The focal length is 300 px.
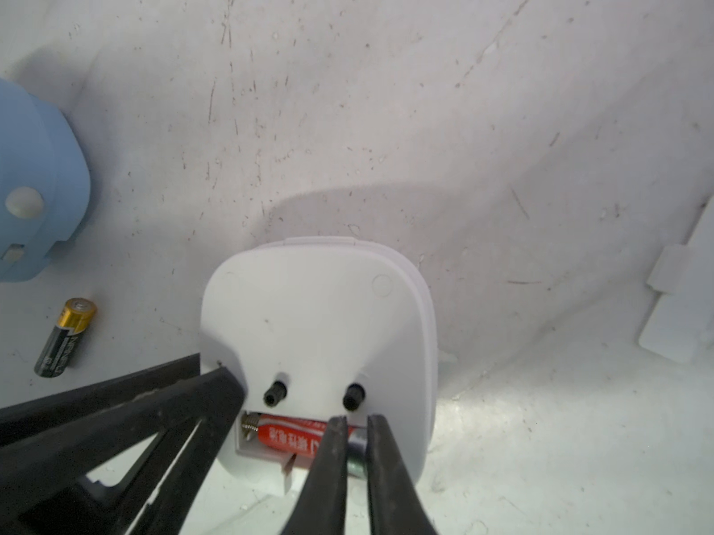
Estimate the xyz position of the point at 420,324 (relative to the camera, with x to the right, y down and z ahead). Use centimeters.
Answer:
(2.1, 1.7, 9.8)

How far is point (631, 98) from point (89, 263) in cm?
27.9

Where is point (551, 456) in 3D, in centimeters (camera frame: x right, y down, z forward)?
(8.1, 7.3, 12.7)

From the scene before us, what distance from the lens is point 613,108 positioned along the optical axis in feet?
0.372

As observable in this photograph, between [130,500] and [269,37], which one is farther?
[269,37]

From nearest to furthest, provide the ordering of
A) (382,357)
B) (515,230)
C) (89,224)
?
(382,357), (515,230), (89,224)

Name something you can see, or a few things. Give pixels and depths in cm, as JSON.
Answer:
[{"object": "red battery", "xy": [288, 438], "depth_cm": 11.2}, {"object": "spring", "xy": [249, 423], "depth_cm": 11.8}, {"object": "white cover", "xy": [702, 277], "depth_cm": 11.0}, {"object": "white alarm", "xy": [316, 324], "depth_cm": 10.6}, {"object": "blue clock", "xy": [2, 185], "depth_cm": 13.2}, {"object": "black-and-gold battery", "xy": [65, 338], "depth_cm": 17.3}]

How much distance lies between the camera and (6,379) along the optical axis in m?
0.205

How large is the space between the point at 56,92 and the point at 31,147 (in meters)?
0.063

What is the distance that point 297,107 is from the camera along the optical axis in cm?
14.2

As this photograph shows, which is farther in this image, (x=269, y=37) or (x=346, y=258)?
(x=269, y=37)

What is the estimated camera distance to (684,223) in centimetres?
11.1

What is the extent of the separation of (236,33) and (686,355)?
23.3cm

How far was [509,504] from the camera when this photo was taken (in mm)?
132

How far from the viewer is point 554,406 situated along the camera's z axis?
12.5 cm

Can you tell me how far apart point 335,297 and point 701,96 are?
14.7 cm

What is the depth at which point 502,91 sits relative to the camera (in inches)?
4.79

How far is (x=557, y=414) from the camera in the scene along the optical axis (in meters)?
0.125
